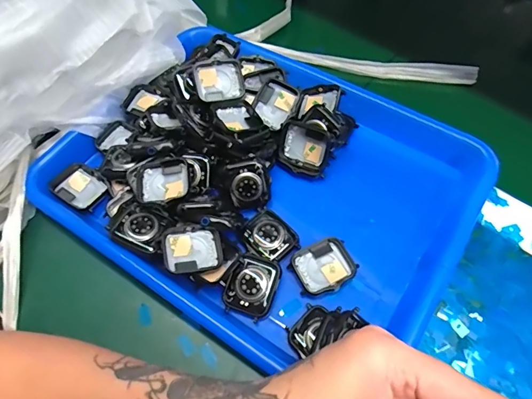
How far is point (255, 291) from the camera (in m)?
0.30
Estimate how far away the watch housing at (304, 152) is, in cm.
35.5
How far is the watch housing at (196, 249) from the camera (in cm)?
30.7
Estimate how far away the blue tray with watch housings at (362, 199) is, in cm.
34.4
